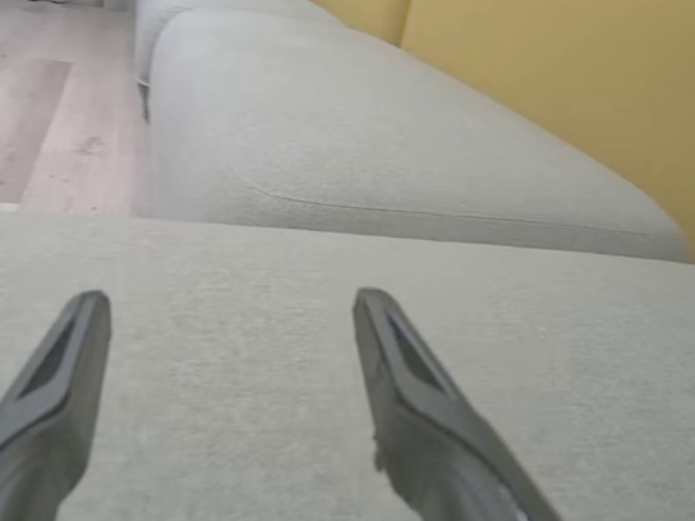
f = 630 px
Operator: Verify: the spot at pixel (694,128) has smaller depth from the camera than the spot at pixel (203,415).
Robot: no
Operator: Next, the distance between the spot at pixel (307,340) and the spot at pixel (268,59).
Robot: 756 mm
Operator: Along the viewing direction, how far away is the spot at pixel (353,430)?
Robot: 249 mm
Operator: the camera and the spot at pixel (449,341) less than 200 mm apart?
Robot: no
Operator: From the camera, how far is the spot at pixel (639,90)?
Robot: 929 mm
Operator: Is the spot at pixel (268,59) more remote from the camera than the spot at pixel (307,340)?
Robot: yes
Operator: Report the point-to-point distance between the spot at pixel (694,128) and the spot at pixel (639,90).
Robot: 113 mm
